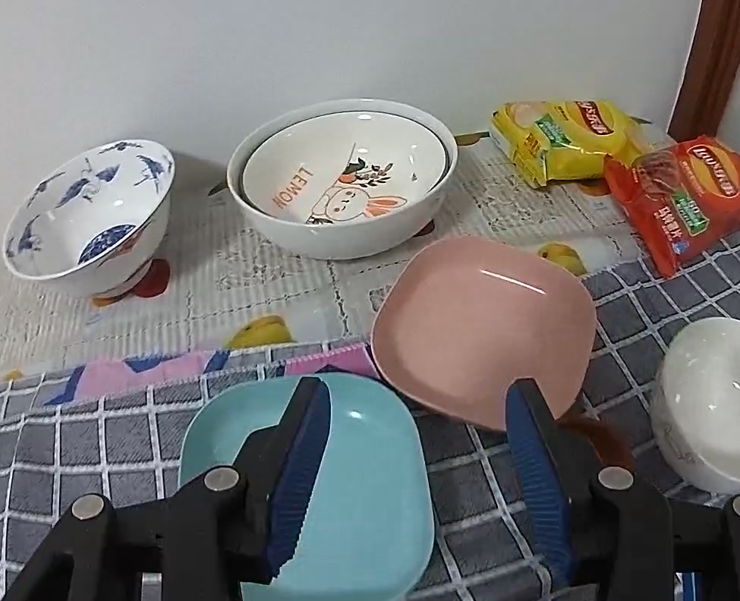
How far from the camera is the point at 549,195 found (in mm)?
432

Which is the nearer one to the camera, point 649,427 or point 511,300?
point 649,427

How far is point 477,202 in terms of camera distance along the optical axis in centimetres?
42.8

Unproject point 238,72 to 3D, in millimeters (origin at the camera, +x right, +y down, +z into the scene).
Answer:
(-132, -217, 402)

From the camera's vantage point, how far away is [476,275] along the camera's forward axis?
35.4cm

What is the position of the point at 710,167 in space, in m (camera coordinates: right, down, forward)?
(0.327, -0.126, 0.349)

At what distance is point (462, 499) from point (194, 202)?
381mm

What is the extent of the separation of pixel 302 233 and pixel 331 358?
9.0 cm

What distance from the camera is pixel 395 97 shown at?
46.3 cm

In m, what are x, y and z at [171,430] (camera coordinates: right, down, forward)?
(-0.138, 0.090, 0.293)

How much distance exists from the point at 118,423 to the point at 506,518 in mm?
264

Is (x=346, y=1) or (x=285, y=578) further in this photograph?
(x=346, y=1)

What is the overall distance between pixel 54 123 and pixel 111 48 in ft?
0.33

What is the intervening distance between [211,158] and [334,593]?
0.42 meters

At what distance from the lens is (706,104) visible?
0.51 m

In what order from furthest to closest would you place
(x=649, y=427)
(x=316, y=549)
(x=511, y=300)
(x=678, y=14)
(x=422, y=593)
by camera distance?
(x=678, y=14) > (x=511, y=300) > (x=649, y=427) > (x=316, y=549) > (x=422, y=593)

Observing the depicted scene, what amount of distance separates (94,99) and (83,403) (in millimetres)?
288

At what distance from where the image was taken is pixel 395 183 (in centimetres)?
43.1

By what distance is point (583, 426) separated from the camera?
0.821ft

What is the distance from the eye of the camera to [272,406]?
11.20 inches

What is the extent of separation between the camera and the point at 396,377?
0.977 ft

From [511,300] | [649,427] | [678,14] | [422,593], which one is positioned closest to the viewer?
[422,593]

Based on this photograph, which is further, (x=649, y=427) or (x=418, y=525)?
(x=649, y=427)
